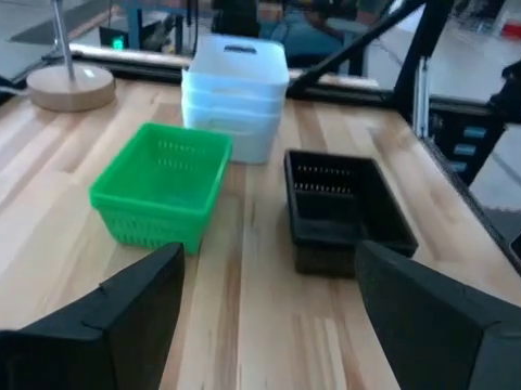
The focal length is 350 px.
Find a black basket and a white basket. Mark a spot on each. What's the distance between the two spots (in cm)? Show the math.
Black basket: pixel (345, 211), depth: about 44.7 cm
White basket: pixel (252, 129), depth: about 47.7 cm
Gap across the image: about 16.2 cm
Depth gap = 47.7 - 44.7 = 3.0 cm
Distance = sqrt(gap across the image^2 + depth gap^2) = sqrt(16.2^2 + 3.0^2) = 16.5 cm
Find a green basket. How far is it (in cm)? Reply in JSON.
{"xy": [155, 190], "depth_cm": 44.4}
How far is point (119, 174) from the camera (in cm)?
36.8
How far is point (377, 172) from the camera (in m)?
0.419
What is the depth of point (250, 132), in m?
0.481
